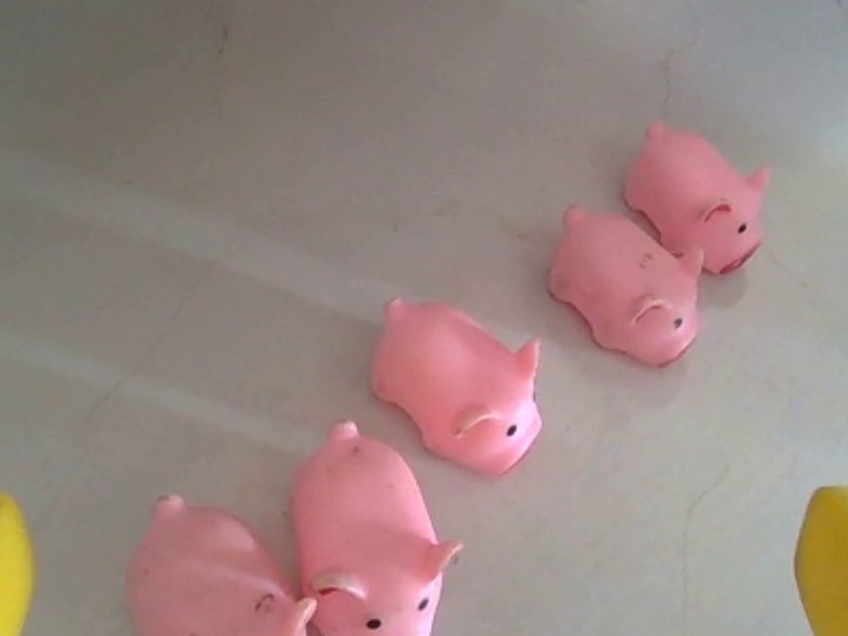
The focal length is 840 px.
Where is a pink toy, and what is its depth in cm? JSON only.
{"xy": [219, 622], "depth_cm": 15.9}
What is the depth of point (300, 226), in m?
0.244
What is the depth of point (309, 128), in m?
0.265
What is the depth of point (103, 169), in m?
0.241
